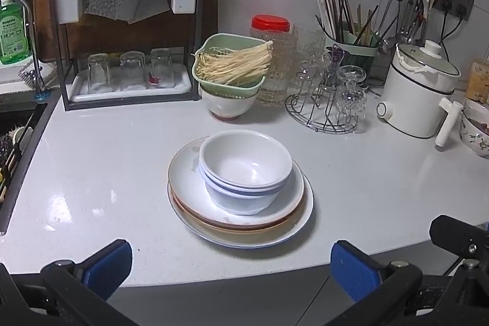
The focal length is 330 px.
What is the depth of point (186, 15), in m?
0.64
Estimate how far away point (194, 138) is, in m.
0.59
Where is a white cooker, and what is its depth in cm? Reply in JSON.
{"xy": [421, 79], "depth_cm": 60.4}
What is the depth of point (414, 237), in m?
0.45
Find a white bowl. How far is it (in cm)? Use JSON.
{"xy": [238, 157], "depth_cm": 47.7}
